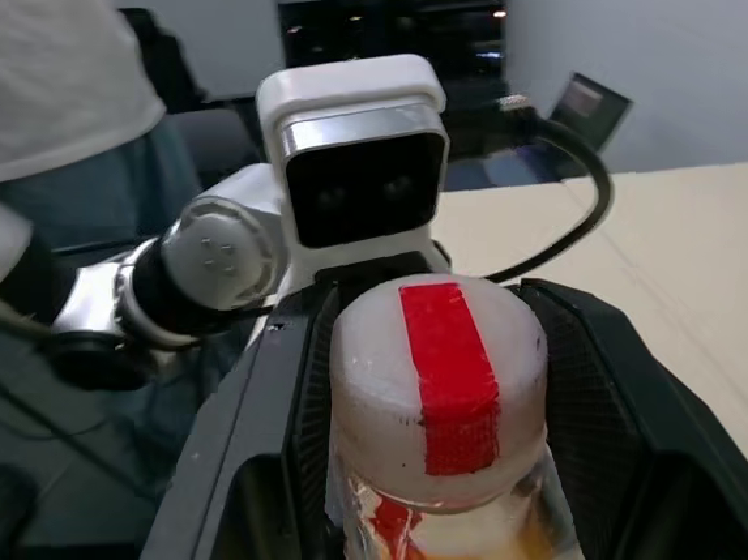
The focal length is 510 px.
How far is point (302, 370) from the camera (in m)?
0.069
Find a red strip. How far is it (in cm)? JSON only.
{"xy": [458, 387], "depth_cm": 7.4}
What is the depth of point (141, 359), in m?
0.271
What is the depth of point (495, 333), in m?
0.084
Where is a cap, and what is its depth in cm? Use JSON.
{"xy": [439, 357], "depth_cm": 7.9}
